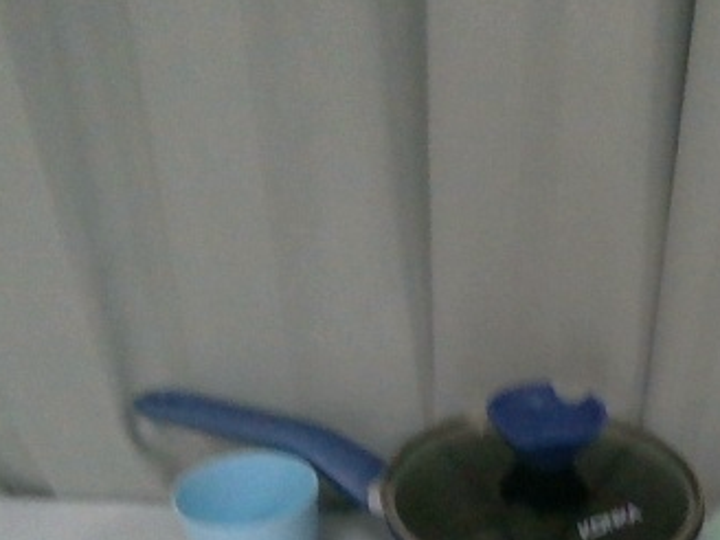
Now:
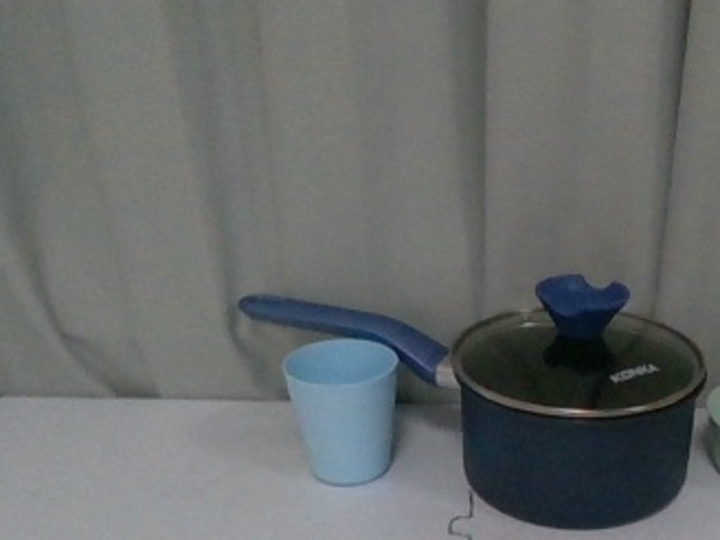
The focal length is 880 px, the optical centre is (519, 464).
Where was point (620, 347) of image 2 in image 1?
[594, 474]
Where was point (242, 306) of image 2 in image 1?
[137, 404]
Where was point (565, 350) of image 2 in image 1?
[524, 482]
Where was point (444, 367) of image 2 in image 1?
[376, 492]
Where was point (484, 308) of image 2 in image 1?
[433, 410]
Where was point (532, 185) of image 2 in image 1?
[489, 269]
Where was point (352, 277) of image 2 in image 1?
[270, 373]
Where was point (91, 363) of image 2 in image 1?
out of view
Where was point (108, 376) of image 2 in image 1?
out of view
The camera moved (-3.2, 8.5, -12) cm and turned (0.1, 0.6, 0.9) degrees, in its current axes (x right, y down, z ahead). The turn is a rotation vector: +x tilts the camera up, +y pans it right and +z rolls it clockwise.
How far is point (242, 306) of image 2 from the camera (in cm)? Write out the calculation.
In image 1: (137, 404)
Lens distortion: small
Without the rotation = (137, 404) rotated by (-0.1, -0.6, -0.9) degrees = (125, 411)
Disparity in x = 125 − 242 = -117 px
Pixels from centre = 125 − 519 = -394 px
Depth = (focal length × move right − pixels from centre × move ahead) ÷ disparity = (880 × (-3.2) − (-394) × (-12)) ÷ (-117) = (-2816 − 4728) ÷ (-117) = -7544 ÷ (-117) = 64.5 cm
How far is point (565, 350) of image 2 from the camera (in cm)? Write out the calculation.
In image 1: (524, 482)
Lens distortion: small
Without the rotation = (524, 482) rotated by (-0.1, -0.6, -0.9) degrees = (515, 484)
Disparity in y = 484 − 350 = 134 px
Pixels from centre = 484 − 464 = 20 px
Depth = (focal length × move down − pixels from centre × move ahead) ÷ disparity = (880 × 8.5 − 20 × (-12)) ÷ 134 = (7480 − (-240)) ÷ 134 = 7720 ÷ 134 = 57.6 cm
